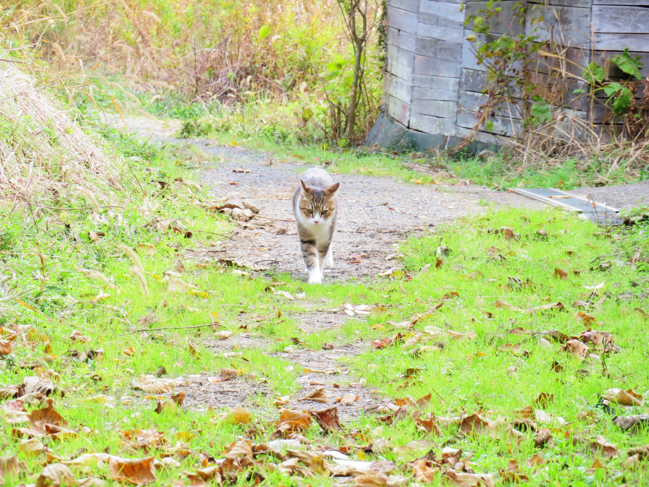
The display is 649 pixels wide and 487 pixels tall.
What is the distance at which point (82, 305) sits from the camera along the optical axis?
879cm

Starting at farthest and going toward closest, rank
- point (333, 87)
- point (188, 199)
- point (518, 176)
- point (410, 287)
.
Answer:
point (333, 87) > point (518, 176) > point (188, 199) > point (410, 287)

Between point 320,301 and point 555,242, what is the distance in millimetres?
2947

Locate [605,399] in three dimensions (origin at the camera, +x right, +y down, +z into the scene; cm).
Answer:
(130, 72, 609)

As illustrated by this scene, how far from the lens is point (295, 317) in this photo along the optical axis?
30.7 feet

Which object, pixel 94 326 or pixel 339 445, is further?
pixel 94 326

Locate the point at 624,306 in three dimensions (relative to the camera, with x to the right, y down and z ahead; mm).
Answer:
(1937, 406, 8547)

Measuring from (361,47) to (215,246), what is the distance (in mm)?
12667

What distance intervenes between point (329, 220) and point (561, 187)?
248 inches

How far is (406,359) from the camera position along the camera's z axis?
7.42m

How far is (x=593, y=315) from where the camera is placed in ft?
27.3

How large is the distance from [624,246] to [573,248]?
0.52 metres

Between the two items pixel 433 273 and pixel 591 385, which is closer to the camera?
pixel 591 385

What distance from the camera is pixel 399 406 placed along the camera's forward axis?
632cm

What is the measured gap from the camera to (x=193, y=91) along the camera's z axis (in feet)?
102

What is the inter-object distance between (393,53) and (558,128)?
22.3 feet

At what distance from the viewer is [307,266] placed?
1140 centimetres

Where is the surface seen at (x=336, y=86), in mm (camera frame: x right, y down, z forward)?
(239, -3111, 26172)

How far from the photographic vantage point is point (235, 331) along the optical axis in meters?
8.59

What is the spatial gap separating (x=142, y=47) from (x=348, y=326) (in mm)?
24225

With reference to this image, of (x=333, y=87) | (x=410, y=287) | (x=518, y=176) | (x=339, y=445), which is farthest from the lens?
(x=333, y=87)

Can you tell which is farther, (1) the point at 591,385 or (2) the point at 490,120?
(2) the point at 490,120

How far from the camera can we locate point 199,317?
8859mm
